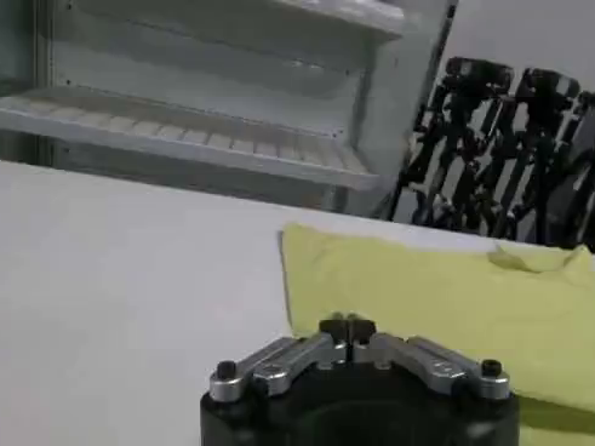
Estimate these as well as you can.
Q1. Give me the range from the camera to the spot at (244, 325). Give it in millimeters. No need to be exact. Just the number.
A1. 289

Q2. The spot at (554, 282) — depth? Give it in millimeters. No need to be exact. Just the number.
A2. 458

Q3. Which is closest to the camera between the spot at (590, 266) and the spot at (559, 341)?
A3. spot at (559, 341)

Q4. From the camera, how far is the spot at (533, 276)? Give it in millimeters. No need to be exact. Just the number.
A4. 461

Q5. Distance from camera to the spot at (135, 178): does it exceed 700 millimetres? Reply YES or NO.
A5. YES

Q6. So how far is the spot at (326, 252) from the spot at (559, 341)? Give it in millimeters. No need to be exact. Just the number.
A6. 230

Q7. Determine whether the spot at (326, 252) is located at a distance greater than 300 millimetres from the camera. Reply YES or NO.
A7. YES

